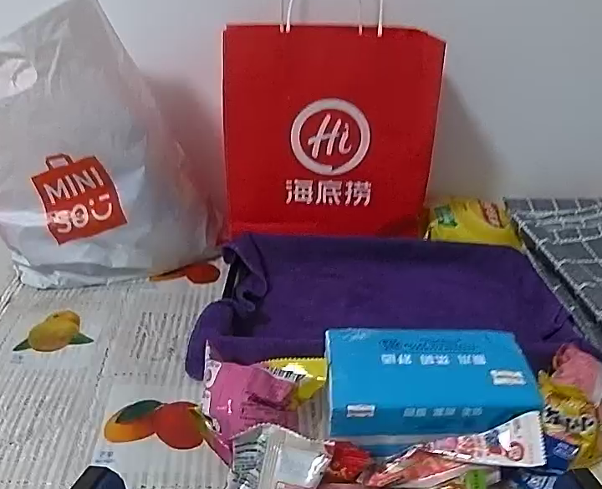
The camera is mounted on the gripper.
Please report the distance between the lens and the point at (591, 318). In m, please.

0.48 meters.

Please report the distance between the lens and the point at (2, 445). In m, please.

0.34 meters.

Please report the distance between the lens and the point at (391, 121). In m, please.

0.54 meters.

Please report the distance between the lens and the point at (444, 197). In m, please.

0.68 meters.

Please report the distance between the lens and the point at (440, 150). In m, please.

0.68 meters.

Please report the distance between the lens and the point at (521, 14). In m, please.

0.59 meters.

